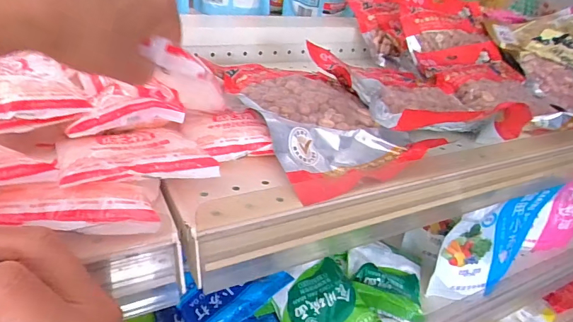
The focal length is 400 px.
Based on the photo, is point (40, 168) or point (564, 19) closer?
point (40, 168)

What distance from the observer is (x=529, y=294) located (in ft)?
2.119

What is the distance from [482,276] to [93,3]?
565 millimetres

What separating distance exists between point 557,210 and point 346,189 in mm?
533

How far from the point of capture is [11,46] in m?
0.185

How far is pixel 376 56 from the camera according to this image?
0.647 meters

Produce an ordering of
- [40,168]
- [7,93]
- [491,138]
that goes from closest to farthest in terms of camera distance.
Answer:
[40,168] → [7,93] → [491,138]

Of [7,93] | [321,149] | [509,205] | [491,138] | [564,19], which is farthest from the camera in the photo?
[564,19]

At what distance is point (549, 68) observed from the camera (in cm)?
55.4

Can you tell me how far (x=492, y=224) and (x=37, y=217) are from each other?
1.731 feet

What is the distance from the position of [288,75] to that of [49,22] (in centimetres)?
25.6

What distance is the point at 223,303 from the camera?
0.450 metres

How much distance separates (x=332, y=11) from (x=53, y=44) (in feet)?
2.512

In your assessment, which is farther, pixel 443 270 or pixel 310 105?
pixel 443 270

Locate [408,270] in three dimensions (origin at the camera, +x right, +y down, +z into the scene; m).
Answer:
(0.174, 0.157, 0.569)

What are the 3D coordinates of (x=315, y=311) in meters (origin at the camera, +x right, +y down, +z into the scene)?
(0.036, 0.183, 0.482)

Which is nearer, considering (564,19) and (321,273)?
(321,273)

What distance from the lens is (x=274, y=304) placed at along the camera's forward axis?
481 millimetres

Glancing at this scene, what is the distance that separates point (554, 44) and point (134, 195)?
0.635 meters

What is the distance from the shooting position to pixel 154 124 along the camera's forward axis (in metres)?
0.350

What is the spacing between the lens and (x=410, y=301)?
515mm

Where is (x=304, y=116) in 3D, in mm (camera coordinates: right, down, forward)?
(17, -42, 374)

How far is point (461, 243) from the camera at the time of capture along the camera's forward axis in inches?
20.87
